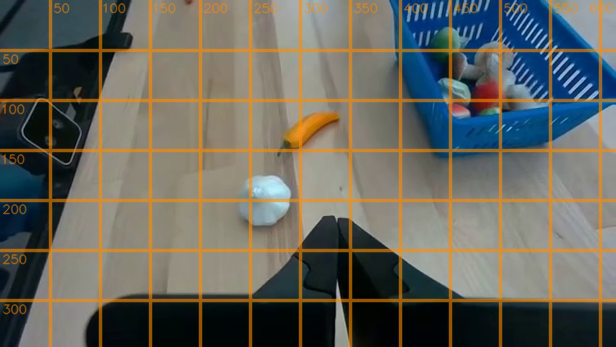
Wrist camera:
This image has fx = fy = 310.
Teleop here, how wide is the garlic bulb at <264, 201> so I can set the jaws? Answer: 3.5 cm
